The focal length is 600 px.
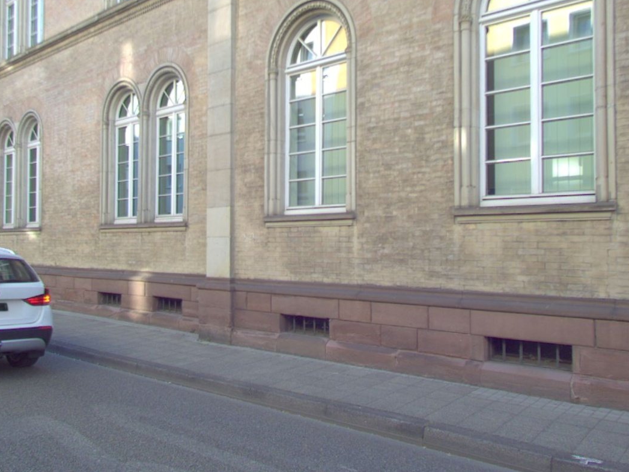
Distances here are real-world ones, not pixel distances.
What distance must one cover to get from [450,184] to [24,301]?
4.76 meters

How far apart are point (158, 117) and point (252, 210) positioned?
3573 millimetres

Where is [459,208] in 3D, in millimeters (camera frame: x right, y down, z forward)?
(1526, -284, 6510)

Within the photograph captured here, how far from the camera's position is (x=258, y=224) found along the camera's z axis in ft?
27.9

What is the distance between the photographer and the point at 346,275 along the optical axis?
24.7 ft

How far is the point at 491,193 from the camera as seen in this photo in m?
6.64

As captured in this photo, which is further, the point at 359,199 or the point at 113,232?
the point at 113,232

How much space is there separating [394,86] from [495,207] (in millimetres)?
1874

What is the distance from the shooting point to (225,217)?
28.9 ft

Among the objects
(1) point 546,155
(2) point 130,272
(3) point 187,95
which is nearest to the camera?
(1) point 546,155

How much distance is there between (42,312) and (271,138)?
376 cm

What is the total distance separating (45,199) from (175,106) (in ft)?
15.5

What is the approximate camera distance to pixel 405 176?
7.04 m

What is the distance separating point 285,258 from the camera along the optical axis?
818 cm

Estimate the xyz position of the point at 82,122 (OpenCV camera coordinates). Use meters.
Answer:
(-4.90, -2.32, 12.22)

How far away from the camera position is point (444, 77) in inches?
264

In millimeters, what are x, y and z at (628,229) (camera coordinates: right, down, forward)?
(2783, -62, 5616)

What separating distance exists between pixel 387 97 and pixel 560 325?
3.08 meters

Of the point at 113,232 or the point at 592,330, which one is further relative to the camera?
the point at 113,232

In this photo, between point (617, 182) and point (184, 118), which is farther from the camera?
point (184, 118)

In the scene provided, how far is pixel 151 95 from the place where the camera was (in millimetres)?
10854

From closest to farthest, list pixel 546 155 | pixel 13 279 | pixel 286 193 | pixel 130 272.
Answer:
1. pixel 546 155
2. pixel 13 279
3. pixel 286 193
4. pixel 130 272

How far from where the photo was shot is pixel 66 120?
41.4ft
